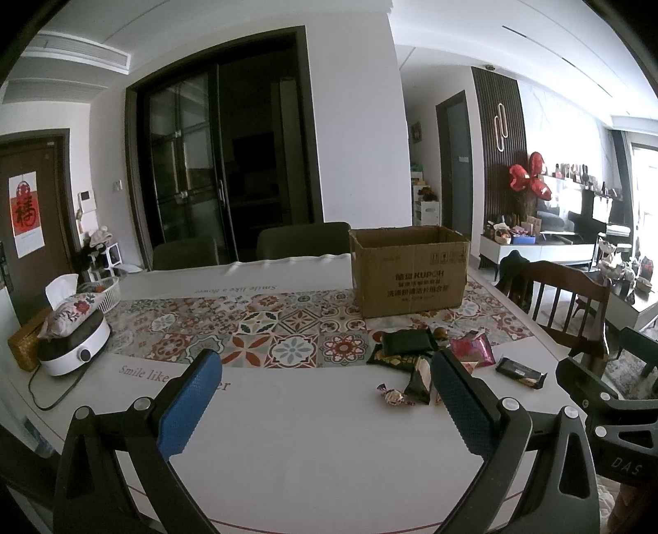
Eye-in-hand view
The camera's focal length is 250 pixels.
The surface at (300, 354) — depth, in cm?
Maybe 42.3 centimetres.

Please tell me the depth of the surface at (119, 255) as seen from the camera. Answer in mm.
Close to 1694 millimetres.

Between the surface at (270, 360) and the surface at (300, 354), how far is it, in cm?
5.4 centimetres or so.

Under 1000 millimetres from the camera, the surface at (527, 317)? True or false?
True

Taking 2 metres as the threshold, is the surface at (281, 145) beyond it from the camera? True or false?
False

